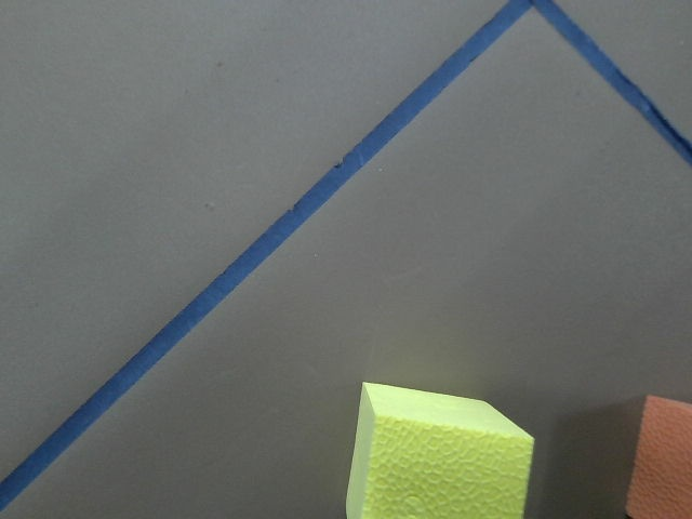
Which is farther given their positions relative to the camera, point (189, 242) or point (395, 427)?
point (189, 242)

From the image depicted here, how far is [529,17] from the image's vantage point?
256mm

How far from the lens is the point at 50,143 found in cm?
24.4

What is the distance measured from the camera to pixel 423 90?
9.93 inches

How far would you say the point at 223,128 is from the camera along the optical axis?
248 mm

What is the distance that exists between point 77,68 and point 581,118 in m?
0.252

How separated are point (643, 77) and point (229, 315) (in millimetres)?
242

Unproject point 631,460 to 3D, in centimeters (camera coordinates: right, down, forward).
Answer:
(14.1, 9.8, 24.8)

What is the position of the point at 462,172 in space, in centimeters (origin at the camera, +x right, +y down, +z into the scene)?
(5.8, -4.5, 25.1)

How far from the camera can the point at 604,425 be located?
0.248 m

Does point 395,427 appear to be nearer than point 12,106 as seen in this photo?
Yes

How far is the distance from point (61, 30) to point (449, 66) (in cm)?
19.3

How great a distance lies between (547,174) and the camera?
25.3 cm

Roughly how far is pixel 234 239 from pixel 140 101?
0.270 feet

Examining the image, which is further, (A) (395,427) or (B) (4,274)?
(B) (4,274)

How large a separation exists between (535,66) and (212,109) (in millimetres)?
164

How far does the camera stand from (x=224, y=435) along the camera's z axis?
0.241 meters

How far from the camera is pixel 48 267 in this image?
241 mm

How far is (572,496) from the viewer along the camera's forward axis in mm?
246

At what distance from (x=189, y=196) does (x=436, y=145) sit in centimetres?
12.4

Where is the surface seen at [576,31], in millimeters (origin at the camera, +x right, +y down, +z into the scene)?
(118, -118, 256)
